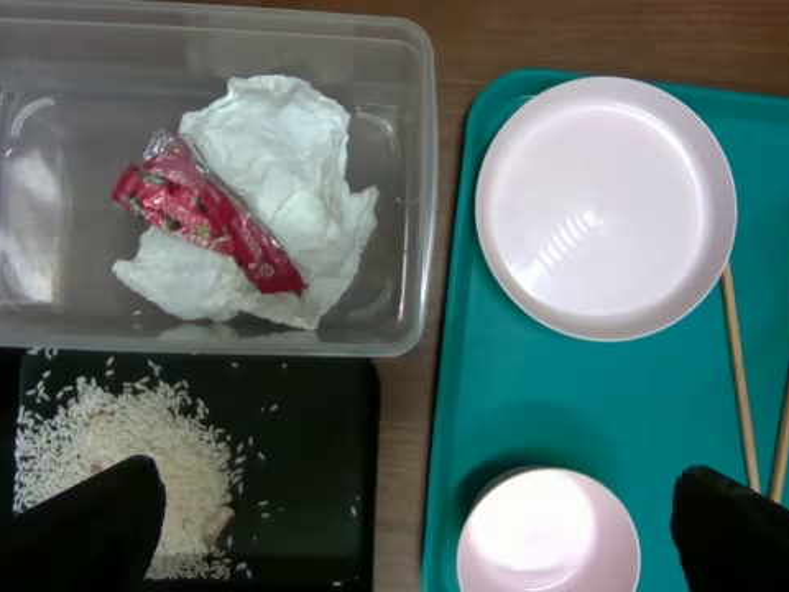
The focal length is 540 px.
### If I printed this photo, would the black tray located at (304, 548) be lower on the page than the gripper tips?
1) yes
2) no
1) yes

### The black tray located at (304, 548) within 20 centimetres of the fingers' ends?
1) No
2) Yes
1) No

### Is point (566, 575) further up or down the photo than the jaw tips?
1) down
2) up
1) down

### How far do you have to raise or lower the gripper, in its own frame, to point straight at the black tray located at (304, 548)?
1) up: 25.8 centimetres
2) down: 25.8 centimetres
2) down: 25.8 centimetres

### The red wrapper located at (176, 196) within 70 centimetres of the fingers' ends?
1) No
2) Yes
2) Yes

